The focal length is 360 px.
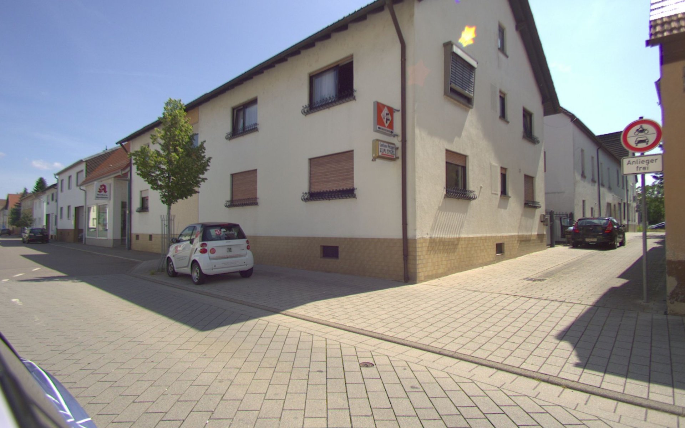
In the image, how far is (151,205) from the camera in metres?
20.9

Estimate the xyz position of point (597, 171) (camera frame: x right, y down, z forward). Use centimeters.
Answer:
(1872, -290, 2555)

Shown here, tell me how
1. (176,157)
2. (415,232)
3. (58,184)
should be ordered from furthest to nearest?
(58,184)
(176,157)
(415,232)

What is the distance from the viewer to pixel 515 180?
44.9ft

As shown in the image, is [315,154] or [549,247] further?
[549,247]

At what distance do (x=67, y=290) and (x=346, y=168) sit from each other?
7.40 m

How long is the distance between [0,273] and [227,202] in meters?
7.54

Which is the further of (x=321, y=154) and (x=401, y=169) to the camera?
(x=321, y=154)

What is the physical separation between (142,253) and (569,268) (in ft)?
65.7

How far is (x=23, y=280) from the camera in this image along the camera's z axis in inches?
368

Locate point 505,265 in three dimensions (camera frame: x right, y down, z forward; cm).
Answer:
(523, 159, 1109)

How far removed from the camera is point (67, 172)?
37.7 meters

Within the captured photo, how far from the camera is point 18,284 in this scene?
862 cm

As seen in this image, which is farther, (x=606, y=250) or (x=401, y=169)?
(x=606, y=250)

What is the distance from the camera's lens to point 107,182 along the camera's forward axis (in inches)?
1070

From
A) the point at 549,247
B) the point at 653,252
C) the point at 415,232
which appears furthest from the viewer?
the point at 549,247

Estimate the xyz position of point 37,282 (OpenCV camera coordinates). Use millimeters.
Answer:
(-7569, 1716, 9004)

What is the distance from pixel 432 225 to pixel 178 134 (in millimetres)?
9044

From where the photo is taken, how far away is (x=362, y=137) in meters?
9.94

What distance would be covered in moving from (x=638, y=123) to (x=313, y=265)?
8.44 m

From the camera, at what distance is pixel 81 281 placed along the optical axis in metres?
9.43

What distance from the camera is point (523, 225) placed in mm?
14134

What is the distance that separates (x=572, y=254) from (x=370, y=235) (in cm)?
918
